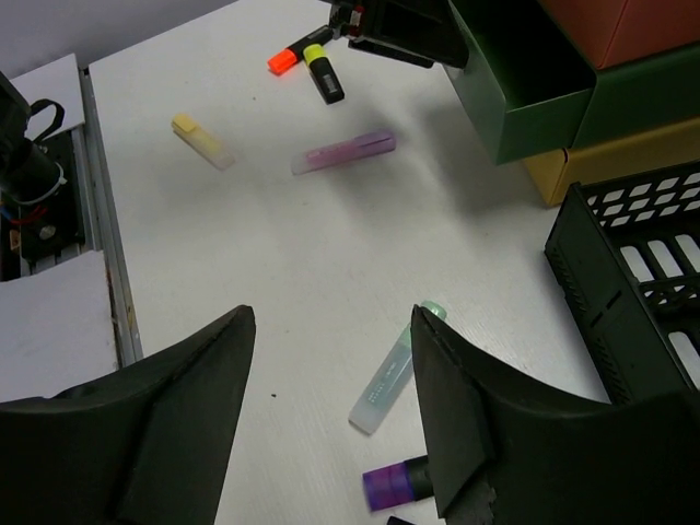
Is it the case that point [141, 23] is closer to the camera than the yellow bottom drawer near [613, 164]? No
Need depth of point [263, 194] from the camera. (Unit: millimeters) 478 mm
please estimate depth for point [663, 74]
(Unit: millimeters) 284 mm
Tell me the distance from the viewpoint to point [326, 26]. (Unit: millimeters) 593 mm
